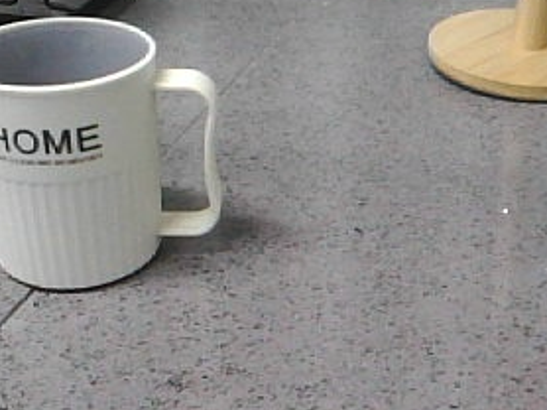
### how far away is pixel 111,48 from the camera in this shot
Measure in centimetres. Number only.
42.2

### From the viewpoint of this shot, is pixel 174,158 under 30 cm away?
No.

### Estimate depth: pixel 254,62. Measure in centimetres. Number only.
64.1

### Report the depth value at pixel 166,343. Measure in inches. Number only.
15.1

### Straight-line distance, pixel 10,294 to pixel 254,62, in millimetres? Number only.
283

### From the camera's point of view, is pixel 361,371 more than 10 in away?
Yes.

